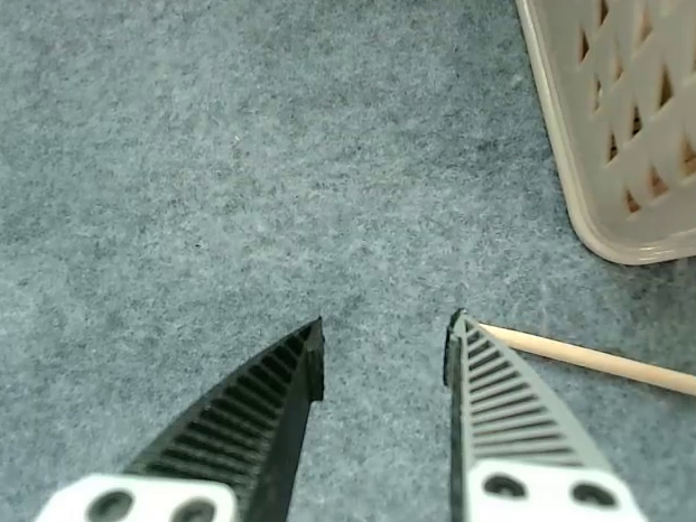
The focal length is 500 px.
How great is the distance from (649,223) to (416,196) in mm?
72

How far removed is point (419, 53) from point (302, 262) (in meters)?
0.090

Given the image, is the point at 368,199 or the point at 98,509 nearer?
the point at 98,509

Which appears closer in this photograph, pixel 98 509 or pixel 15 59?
pixel 98 509

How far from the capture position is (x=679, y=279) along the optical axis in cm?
16.4

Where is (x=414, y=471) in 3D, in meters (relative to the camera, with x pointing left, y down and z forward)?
(-0.021, 0.067, 0.162)

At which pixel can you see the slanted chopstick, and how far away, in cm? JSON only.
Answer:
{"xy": [599, 363], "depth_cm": 15.8}

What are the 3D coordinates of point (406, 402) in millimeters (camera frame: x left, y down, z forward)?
(-19, 47, 167)

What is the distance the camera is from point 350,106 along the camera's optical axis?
7.43 inches

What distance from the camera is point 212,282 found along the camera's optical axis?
183mm

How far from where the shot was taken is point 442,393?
0.166 metres

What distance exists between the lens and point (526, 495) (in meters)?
0.071

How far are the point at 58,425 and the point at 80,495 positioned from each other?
127 mm

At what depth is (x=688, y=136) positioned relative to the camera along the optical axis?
0.109 meters

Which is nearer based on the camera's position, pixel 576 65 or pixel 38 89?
pixel 576 65

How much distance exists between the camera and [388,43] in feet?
0.629

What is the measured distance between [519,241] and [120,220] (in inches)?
5.74

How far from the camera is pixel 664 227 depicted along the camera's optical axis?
135 mm
